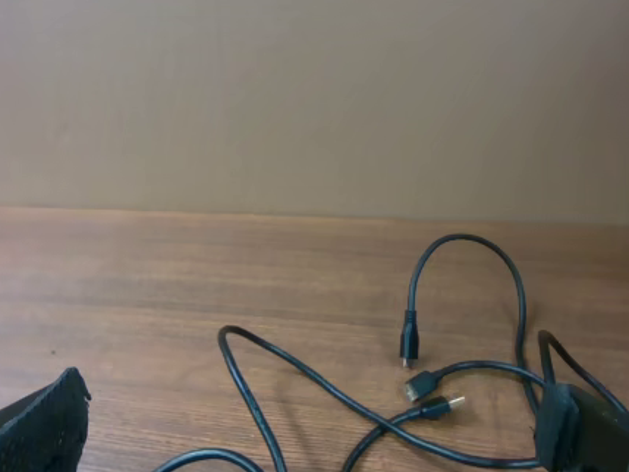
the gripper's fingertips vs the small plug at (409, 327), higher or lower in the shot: lower
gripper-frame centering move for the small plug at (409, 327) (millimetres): right 69; down 154
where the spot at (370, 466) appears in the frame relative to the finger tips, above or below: below
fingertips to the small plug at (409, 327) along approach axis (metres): 0.24
